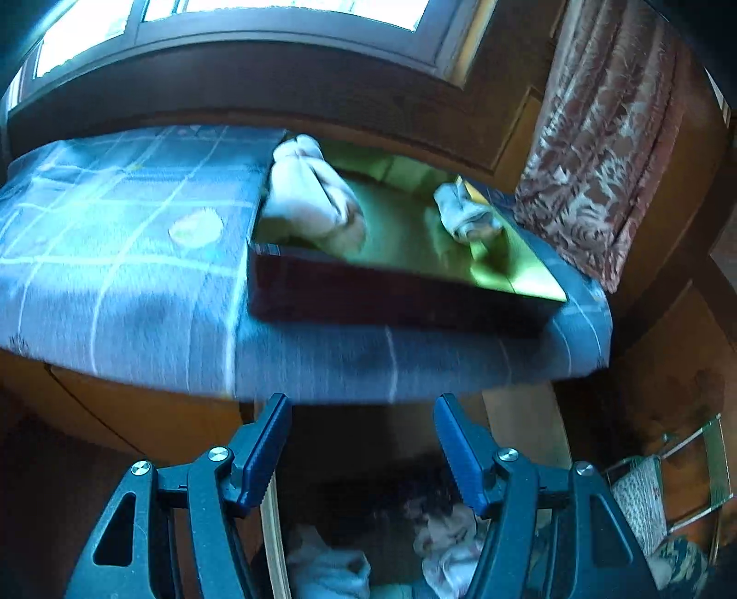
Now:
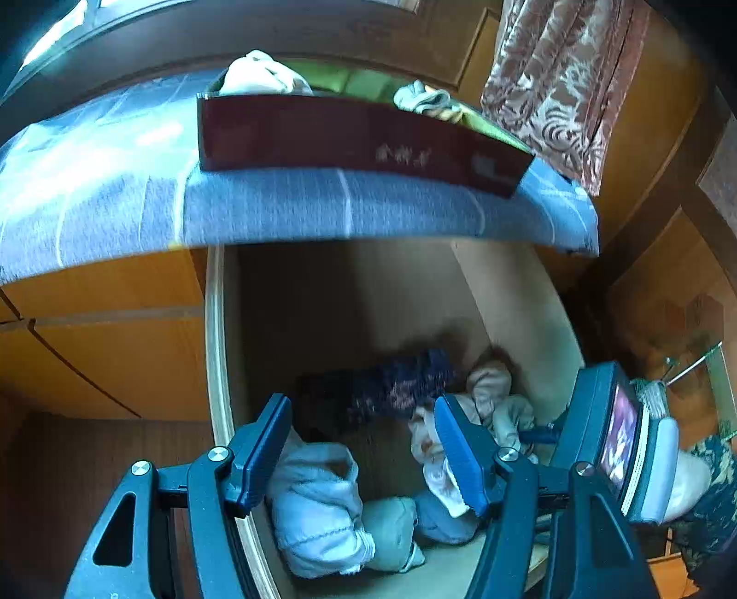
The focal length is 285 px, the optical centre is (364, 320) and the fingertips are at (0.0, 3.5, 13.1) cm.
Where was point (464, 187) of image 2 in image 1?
[497, 336]
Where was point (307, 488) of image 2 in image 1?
[328, 582]
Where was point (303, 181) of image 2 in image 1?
[354, 346]
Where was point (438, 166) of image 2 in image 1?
[476, 323]
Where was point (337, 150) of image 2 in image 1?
[387, 313]
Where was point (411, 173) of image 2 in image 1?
[450, 327]
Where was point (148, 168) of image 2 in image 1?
[191, 294]
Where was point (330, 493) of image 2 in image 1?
[347, 587]
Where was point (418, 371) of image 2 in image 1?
[429, 486]
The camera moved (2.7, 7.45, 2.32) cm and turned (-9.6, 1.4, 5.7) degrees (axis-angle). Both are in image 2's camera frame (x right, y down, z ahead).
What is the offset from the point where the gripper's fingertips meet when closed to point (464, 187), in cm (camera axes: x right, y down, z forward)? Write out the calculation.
Same point in image 1: (497, 336)
Lens distortion: too large to triangulate
Depth by eye ≈ 20.7 cm
Right of the camera ≈ 8.2 cm
Down from the camera ≈ -11.0 cm
From the fingertips = (right, down, depth) - fingertips = (8.2, -11.0, 20.7) - (0.0, 3.5, 13.1) = (8.2, -14.5, 7.6) cm
Between the fingers? no
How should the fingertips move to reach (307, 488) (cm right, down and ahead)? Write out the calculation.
Same point in image 1: (328, 582)
Lens distortion: too large to triangulate
Depth by eye ≈ 18.0 cm
Right of the camera ≈ -4.2 cm
Down from the camera ≈ 12.4 cm
From the fingertips = (right, down, depth) - fingertips = (-4.2, 12.4, 18.0) - (0.0, 3.5, 13.1) = (-4.2, 8.9, 4.9) cm
Between the fingers? no
